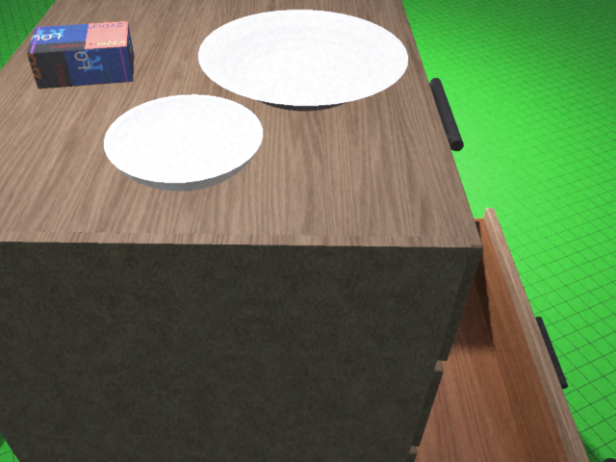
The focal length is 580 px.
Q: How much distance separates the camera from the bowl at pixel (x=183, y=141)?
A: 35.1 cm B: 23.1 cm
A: A
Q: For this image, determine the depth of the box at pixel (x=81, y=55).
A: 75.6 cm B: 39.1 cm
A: B
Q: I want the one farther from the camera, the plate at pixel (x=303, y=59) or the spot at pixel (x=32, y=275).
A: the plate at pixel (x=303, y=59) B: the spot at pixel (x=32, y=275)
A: A
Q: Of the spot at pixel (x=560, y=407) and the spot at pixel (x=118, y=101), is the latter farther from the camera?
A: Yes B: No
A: B
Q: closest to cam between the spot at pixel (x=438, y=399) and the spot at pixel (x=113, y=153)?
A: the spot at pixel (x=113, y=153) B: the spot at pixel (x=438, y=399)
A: A
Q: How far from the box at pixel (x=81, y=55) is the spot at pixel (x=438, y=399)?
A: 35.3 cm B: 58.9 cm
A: B
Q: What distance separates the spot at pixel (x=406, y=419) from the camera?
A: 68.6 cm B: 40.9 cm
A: B
